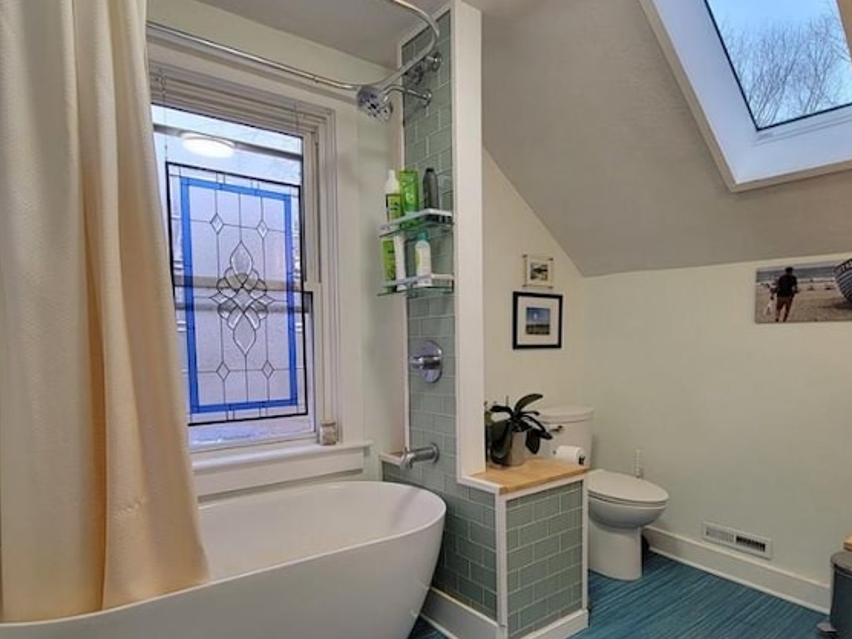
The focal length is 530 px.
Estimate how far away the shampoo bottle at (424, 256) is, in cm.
211.7
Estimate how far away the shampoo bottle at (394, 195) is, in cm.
220.7
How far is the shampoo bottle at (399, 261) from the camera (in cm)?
222.7
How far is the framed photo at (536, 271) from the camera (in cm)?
309.8
